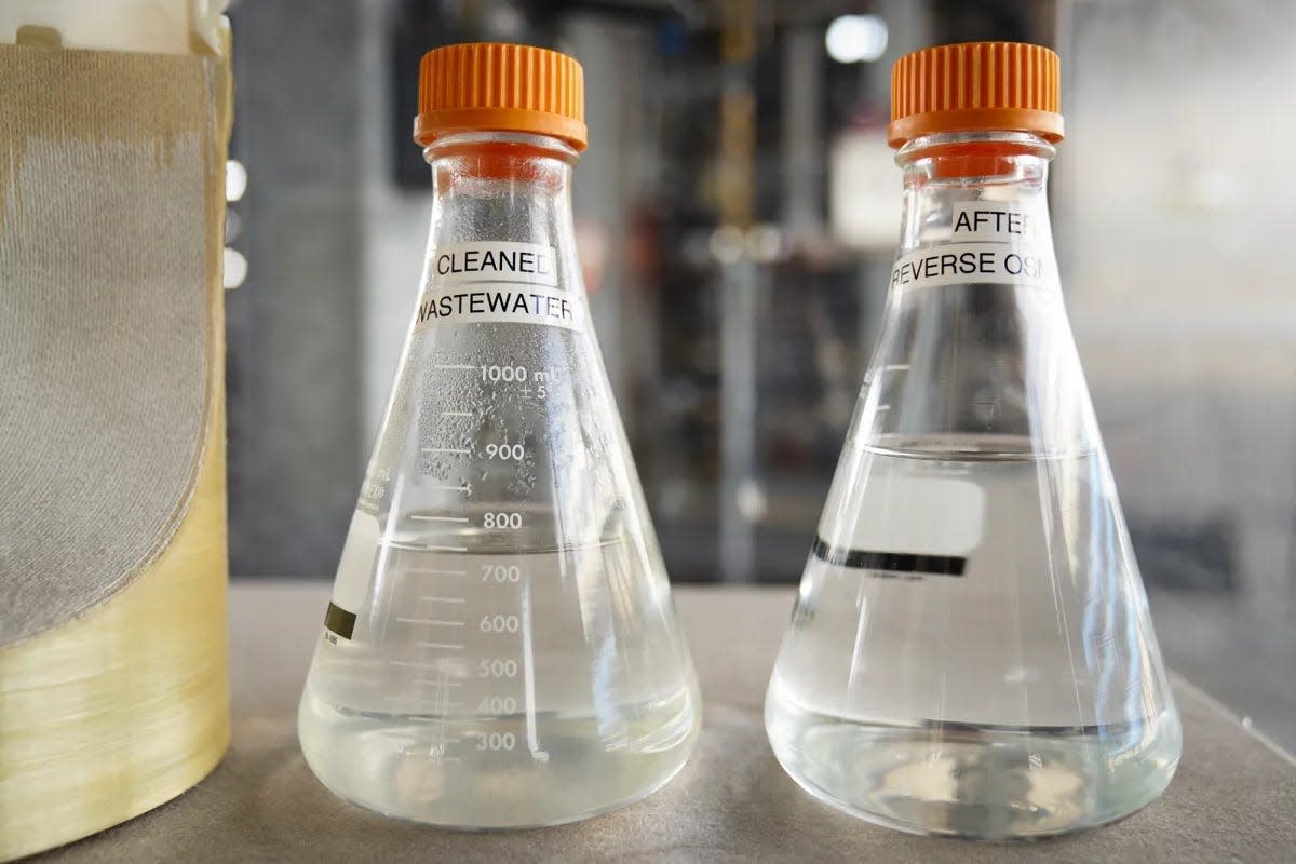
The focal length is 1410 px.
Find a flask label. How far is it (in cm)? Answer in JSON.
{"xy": [976, 266], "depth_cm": 46.2}
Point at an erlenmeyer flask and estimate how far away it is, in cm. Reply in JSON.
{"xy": [973, 515], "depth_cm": 45.6}
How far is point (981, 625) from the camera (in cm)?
44.2
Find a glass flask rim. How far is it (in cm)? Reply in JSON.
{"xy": [974, 137], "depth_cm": 45.3}
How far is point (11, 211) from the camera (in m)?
0.437
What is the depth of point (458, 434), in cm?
45.7
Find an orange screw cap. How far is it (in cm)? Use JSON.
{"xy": [500, 92], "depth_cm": 43.1}
